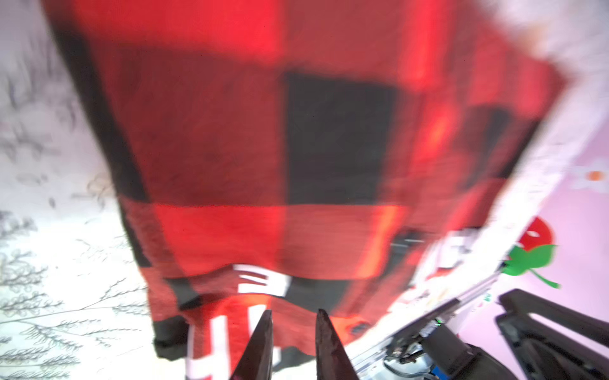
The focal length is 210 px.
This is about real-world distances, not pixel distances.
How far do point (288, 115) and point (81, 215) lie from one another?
0.09 meters

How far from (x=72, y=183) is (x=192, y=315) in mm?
89

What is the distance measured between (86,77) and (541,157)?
1.548 ft

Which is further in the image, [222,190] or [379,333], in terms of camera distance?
[379,333]

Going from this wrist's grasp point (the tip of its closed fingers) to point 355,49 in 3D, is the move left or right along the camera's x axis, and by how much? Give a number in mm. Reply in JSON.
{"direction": "right", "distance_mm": 24}

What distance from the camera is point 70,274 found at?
9.6 cm

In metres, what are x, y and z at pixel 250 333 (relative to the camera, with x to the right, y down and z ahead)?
(-0.031, 0.085, 0.143)

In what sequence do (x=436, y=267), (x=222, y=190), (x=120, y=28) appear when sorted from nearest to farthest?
1. (x=120, y=28)
2. (x=222, y=190)
3. (x=436, y=267)

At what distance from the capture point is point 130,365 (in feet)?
0.44

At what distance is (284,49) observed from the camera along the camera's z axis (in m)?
0.07

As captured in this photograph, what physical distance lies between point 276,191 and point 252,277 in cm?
6.0

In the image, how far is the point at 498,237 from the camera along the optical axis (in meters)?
0.40

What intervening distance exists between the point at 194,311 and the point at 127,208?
7.1 centimetres

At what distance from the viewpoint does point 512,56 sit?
0.16 meters

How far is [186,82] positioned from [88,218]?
69 mm

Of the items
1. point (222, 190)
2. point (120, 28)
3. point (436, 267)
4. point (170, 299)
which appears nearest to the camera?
point (120, 28)

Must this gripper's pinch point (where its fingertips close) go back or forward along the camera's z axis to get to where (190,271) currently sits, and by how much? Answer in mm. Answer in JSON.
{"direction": "forward", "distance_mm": 22}

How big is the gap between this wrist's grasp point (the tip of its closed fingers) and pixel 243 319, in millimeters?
61

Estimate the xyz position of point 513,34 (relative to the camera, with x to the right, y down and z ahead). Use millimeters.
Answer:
(150, -106, 147)

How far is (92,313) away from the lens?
0.11 meters

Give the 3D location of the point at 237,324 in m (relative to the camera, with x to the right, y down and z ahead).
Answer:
(-0.038, 0.076, 0.138)

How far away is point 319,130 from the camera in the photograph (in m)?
0.09

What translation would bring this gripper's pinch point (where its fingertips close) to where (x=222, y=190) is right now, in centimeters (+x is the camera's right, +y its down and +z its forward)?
(-3.3, -5.4, 0.3)

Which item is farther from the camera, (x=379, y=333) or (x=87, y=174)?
(x=379, y=333)

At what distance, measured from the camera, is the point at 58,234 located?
87mm

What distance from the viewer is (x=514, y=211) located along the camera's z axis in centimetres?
36.6

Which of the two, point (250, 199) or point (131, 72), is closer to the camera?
point (131, 72)
